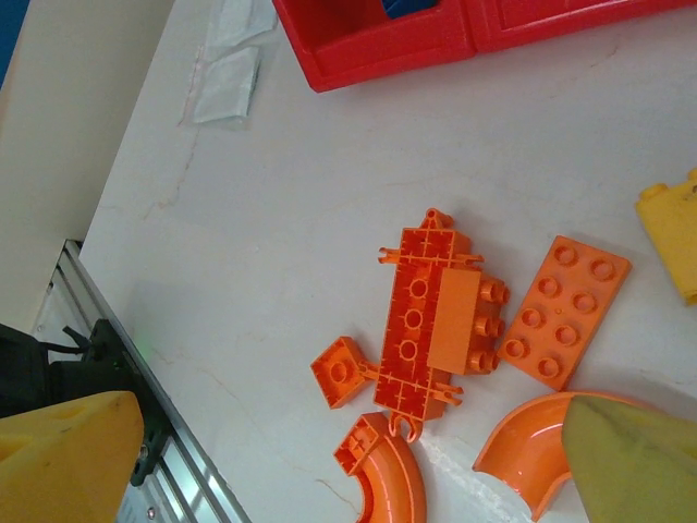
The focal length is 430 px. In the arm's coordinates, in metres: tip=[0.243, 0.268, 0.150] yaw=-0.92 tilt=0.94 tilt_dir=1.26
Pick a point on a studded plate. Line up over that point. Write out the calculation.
Studded plate: at (567, 311)
Where the gripper would land: (532, 394)
Offset right in the picture ≈ 0.021 m
Offset up in the picture ≈ 0.037 m
Picture right, in the arm's axes = (cos(yaw), sin(yaw)) = (cos(-0.92), sin(-0.92)) = (0.606, -0.796)
Picture up, in the arm's axes = (-sin(yaw), cos(yaw)) = (0.796, 0.606)
Move = offset right · picture right + offset up · picture up = 0.021 · (0.606, -0.796) + 0.037 · (0.796, 0.606) = (0.042, 0.006) m
Target = tip + move = (0.243, 0.268) + (0.042, 0.006) = (0.285, 0.274) m
Length of the move = √(0.042² + 0.006²) = 0.042 m
Lined up to begin with (within 0.02 m)? 0.042 ≥ 0.02, so no
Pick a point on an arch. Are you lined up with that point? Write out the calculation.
Arch: at (380, 485)
Where the gripper would land: (532, 394)
Offset right in the picture ≈ -0.078 m
Offset up in the picture ≈ -0.048 m
Picture right, in the arm's axes = (cos(yaw), sin(yaw)) = (cos(-0.92), sin(-0.92)) = (0.606, -0.796)
Picture up, in the arm's axes = (-sin(yaw), cos(yaw)) = (0.796, 0.606)
Move = offset right · picture right + offset up · picture up = -0.078 · (0.606, -0.796) + (-0.048) · (0.796, 0.606) = (-0.085, 0.033) m
Target = tip + move = (0.243, 0.268) + (-0.085, 0.033) = (0.158, 0.301) m
Length of the move = √((-0.085)² + 0.033²) = 0.091 m
Lined up (within 0.02 m)? 0.091 ≥ 0.02, so no
